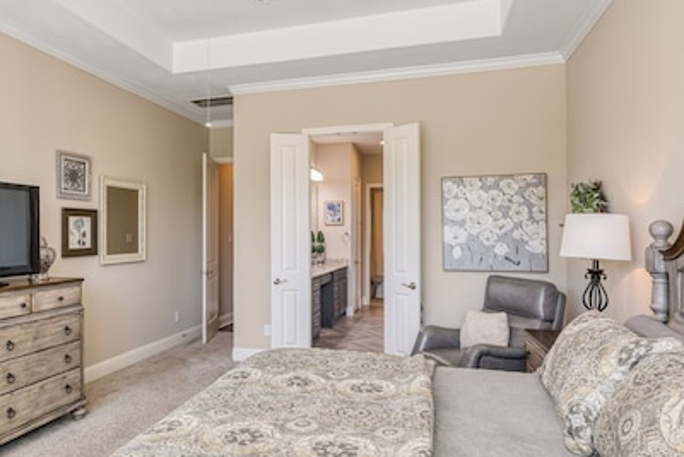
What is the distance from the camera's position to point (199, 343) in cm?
536

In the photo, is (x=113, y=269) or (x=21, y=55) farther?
(x=113, y=269)

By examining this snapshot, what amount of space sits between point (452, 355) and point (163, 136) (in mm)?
3710

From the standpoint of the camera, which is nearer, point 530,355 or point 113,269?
point 530,355

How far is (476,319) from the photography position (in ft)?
11.8

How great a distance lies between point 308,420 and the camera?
153cm

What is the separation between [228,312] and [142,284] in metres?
2.24

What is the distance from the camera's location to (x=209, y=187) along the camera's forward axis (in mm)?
5481

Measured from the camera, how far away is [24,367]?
264 centimetres

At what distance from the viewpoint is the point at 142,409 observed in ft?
10.7

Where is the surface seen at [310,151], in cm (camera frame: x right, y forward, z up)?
(-33, 452, 73)

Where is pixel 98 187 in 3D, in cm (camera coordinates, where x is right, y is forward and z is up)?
(-221, 400, 37)

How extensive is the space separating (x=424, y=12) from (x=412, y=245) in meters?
1.86

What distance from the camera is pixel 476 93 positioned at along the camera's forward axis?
4.38 m

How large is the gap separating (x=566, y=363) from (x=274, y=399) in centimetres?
112

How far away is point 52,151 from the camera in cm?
352

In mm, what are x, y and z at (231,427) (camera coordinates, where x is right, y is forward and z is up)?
(-357, 1429, -635)

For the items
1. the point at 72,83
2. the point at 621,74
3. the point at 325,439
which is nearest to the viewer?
the point at 325,439

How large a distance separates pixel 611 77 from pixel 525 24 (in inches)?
29.9

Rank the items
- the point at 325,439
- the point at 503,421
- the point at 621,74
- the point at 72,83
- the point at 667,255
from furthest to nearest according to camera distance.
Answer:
the point at 72,83, the point at 621,74, the point at 667,255, the point at 503,421, the point at 325,439

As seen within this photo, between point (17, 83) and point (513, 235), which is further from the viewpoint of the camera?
point (513, 235)

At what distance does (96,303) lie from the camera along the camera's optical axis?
3942 mm

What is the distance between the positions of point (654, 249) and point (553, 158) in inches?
82.6
